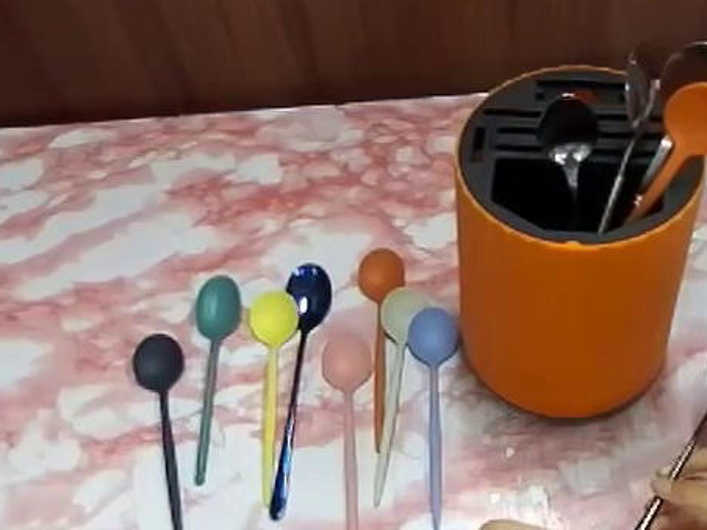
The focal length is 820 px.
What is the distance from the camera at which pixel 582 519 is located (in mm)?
553

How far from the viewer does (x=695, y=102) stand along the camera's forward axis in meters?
0.41

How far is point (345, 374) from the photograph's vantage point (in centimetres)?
64.4

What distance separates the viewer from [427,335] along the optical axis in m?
0.65

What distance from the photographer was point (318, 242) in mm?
736

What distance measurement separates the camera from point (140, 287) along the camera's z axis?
738 mm
